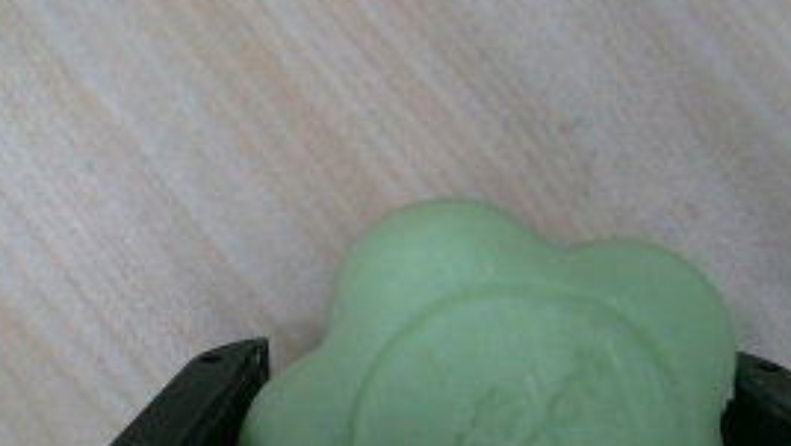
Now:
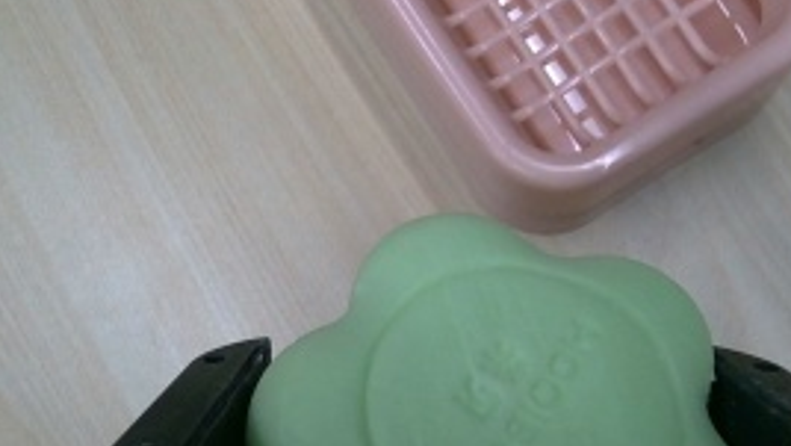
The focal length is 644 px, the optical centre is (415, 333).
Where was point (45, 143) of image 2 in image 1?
out of view
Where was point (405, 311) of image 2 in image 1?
moved
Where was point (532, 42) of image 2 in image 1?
out of view
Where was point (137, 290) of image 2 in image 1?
out of view
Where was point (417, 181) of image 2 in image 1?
out of view
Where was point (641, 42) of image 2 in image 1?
out of view
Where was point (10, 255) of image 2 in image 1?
out of view
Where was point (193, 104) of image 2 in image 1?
out of view
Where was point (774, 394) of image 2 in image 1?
on the gripper
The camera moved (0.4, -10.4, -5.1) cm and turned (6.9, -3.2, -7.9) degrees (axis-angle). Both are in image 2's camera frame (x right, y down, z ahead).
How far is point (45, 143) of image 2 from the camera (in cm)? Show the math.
Same point in image 1: out of view, so can't triangulate
Estimated depth: about 18.3 cm
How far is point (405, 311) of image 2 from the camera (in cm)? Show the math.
Same point in image 1: it moved, so can't triangulate
Estimated depth: about 7.5 cm
